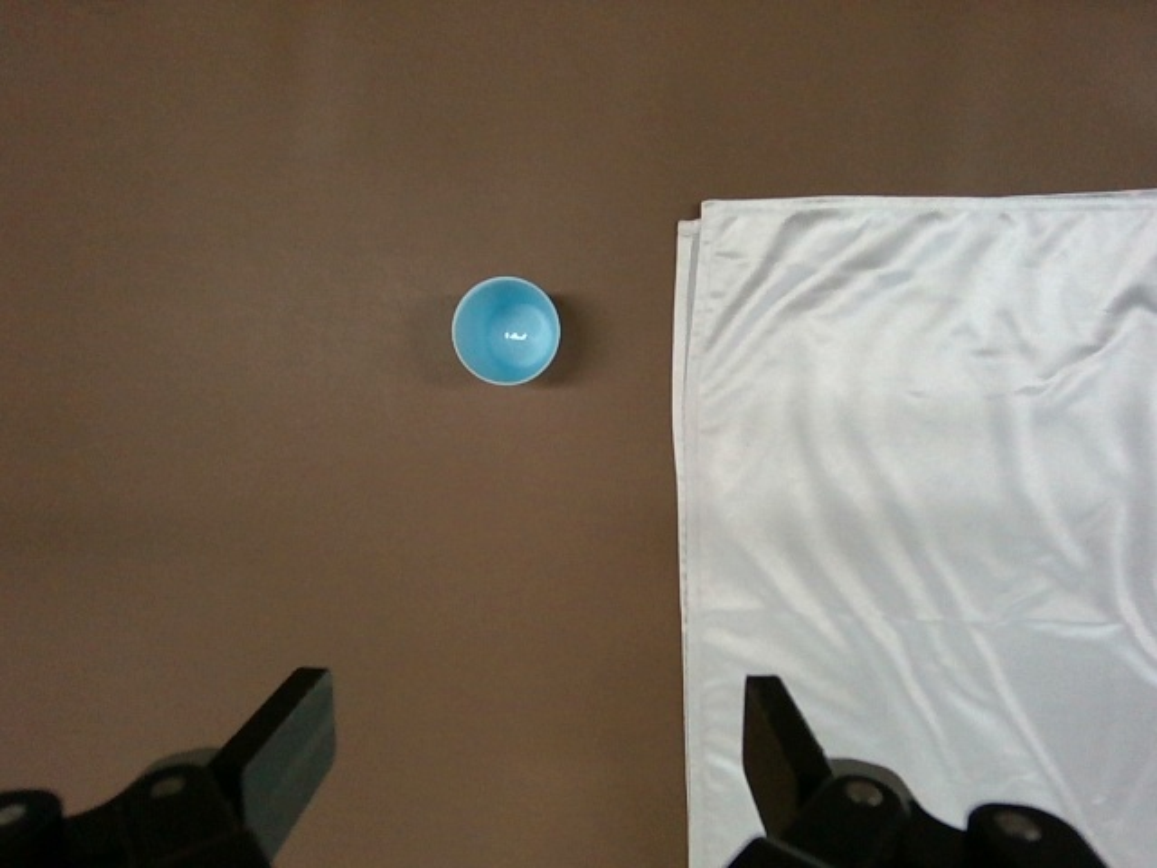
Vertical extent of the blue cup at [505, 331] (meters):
0.059
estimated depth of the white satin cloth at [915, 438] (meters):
0.573
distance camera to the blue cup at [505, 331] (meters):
0.576
